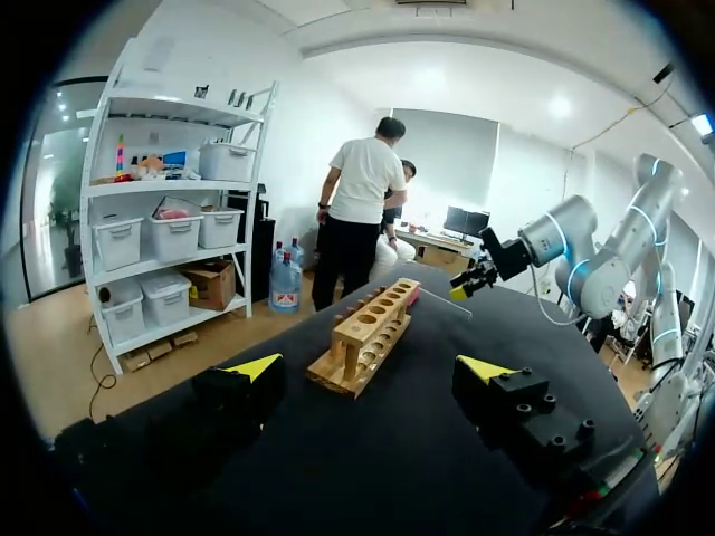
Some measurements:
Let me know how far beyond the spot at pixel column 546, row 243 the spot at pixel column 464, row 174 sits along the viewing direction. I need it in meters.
Around 2.13 m deeper.
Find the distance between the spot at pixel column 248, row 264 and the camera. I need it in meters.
Looks like 1.53 m.
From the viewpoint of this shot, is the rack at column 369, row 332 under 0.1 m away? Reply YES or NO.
NO
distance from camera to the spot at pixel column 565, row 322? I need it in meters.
It's roughly 0.56 m from the lens.
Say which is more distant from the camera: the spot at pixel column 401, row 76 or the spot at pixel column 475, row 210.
The spot at pixel column 475, row 210 is farther.
